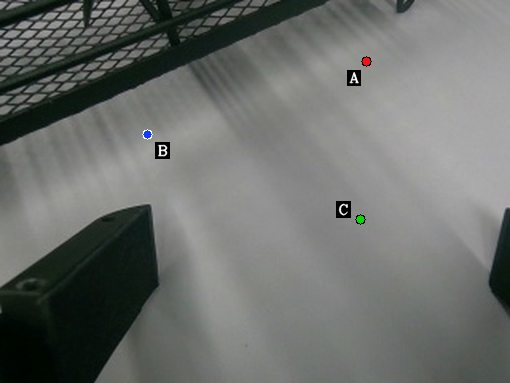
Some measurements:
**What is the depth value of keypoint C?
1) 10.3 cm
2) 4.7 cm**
1

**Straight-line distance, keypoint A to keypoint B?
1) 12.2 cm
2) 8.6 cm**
2

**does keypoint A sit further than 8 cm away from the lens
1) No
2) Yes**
2

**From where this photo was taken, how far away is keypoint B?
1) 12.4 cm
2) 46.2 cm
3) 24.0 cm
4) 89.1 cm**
1

